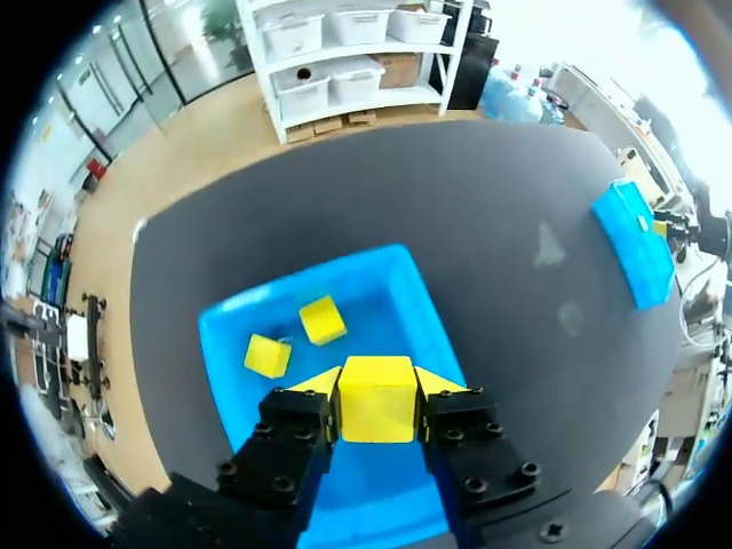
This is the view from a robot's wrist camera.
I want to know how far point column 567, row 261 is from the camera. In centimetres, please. The depth is 25 cm.
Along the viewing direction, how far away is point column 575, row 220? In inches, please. That's 11 in.
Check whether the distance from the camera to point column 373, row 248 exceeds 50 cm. no
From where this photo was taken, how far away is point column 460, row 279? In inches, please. 9 in or so.
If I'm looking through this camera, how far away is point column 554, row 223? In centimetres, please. I'd say 27 cm.
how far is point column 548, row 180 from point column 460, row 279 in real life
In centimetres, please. My estimate is 27 cm.
